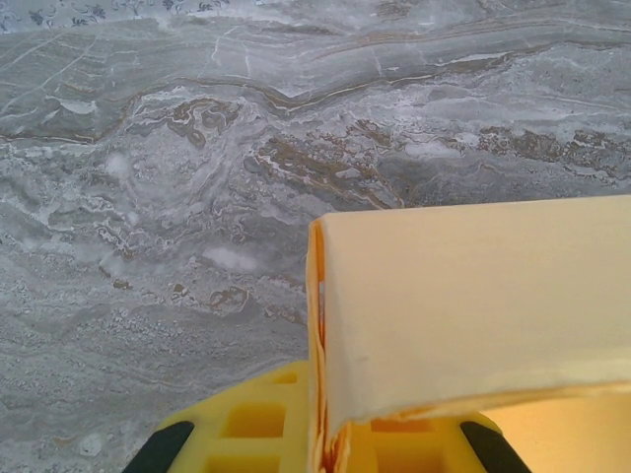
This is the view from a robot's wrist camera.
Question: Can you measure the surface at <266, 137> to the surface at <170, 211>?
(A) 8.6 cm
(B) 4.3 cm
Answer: A

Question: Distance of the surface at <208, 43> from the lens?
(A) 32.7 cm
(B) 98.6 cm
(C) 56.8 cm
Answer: A

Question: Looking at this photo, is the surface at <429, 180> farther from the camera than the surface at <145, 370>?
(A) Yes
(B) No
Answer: A

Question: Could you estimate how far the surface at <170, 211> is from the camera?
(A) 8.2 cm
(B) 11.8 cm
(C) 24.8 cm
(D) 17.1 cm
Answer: C

